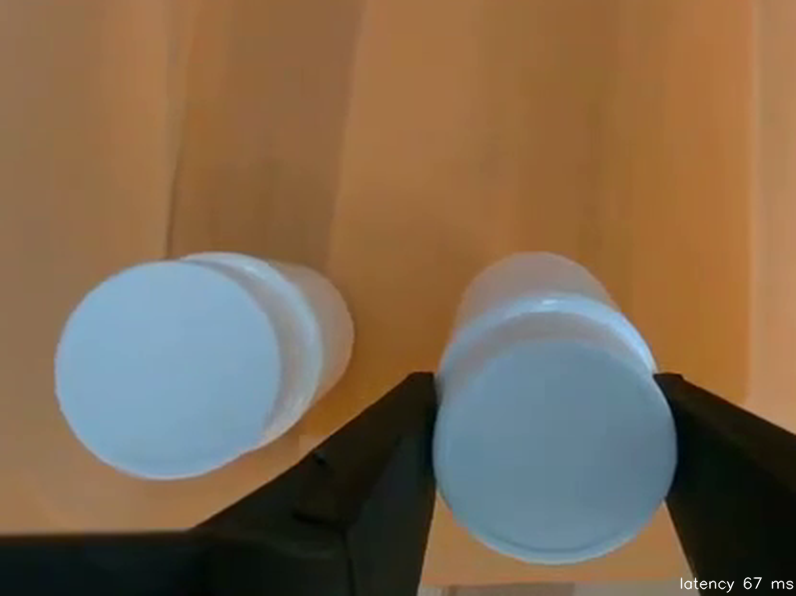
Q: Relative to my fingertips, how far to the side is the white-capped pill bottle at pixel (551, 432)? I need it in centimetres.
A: 0.3 left
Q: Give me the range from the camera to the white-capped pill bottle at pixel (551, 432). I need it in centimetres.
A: 8.5
